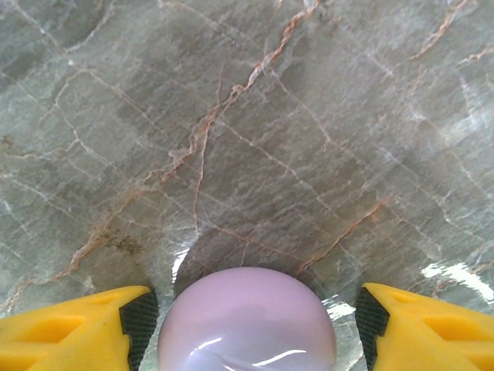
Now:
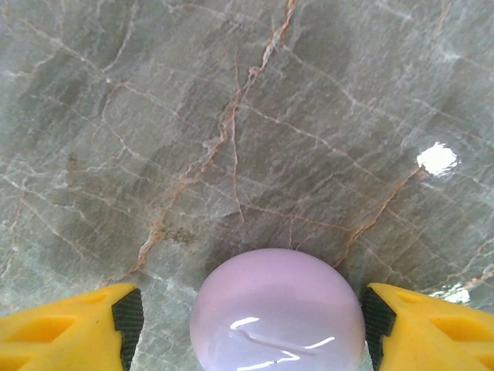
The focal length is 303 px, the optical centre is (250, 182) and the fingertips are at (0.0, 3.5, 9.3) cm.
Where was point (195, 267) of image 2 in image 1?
[136, 279]
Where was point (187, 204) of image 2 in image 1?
[140, 212]
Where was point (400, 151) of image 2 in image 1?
[361, 193]
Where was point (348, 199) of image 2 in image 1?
[305, 230]
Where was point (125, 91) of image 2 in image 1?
[89, 79]
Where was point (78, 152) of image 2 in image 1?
[16, 135]
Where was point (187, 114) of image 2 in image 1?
[158, 118]
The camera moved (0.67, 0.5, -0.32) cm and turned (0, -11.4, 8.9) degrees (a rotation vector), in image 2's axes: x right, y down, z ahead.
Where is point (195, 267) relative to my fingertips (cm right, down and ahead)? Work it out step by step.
Match in image 1: (136, 279)
Lens distortion: small
Without the rotation = (136, 279) rotated by (0, 11.4, -8.9) degrees = (216, 286)
Shift in x = 216 - 195 = 21 px
Pixels from centre = 216 - 250 = -34 px
Depth = (focal length × move right - pixels from centre × move ahead) / shift = (303 × 0.67 - (-34) × (-0.32)) / 21 = (203.01 - 10.88) / 21 = 192.13 / 21 = 9.1 cm
Right of the camera = (x - centre x) × depth / focal length = (195 - 250) × 9.1 / 303 = -1.7 cm
Down from the camera = (y - centre y) × depth / focal length = (267 - 182) × 9.1 / 303 = 2.6 cm
From the fingertips = (right, down, depth) - fingertips = (-1.7, 2.6, 9.1) - (0.0, 3.5, 9.3) = (-1.7, -0.9, -0.2) cm
Between the fingers? yes
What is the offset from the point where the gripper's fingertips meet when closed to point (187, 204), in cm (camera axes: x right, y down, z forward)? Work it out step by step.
Match in image 1: (140, 212)
Lens distortion: small
Without the rotation = (140, 212) rotated by (0, 11.4, -8.9) degrees = (210, 222)
Shift in x = 210 - 187 = 23 px
Pixels from centre = 210 - 250 = -40 px
Depth = (focal length × move right - pixels from centre × move ahead) / shift = (303 × 0.67 - (-40) × (-0.32)) / 23 = (203.01 - 12.8) / 23 = 190.21 / 23 = 8.3 cm
Right of the camera = (x - centre x) × depth / focal length = (187 - 250) × 8.3 / 303 = -1.7 cm
Down from the camera = (y - centre y) × depth / focal length = (204 - 182) × 8.3 / 303 = 0.6 cm
From the fingertips = (right, down, depth) - fingertips = (-1.7, 0.6, 8.3) - (0.0, 3.5, 9.3) = (-1.7, -2.9, -1.0) cm
Between the fingers? no
